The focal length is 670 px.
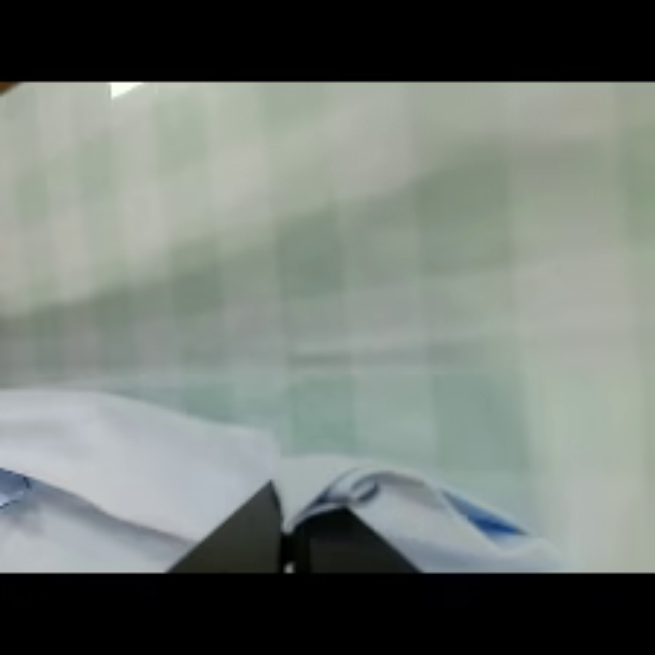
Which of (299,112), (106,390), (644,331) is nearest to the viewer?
(644,331)

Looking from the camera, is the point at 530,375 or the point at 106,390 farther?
the point at 106,390

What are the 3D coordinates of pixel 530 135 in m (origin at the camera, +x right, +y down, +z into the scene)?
(0.090, -0.083, 0.245)

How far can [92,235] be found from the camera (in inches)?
16.50

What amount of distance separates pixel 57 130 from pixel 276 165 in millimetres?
190

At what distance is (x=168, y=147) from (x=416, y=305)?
175mm

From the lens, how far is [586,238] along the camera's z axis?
23.5 cm

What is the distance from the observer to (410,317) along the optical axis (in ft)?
0.924

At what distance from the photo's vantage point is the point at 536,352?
249mm

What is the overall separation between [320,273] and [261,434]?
0.293ft

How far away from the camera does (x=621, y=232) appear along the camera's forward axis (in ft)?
0.746

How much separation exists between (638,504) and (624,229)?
0.308 ft

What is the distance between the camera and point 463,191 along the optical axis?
0.263 m

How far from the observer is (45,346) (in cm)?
46.5

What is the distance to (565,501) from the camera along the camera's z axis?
24.7 cm

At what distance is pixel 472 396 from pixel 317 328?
81 mm

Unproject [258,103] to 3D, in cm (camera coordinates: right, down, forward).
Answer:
(-1.2, -12.6, 32.4)

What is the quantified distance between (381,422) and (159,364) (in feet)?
0.495

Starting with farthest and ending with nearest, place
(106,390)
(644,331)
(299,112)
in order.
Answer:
(106,390)
(299,112)
(644,331)

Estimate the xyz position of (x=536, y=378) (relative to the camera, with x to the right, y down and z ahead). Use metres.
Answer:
(0.094, 0.006, 0.250)

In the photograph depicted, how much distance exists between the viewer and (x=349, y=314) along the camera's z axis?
0.989 ft

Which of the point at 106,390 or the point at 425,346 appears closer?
the point at 425,346
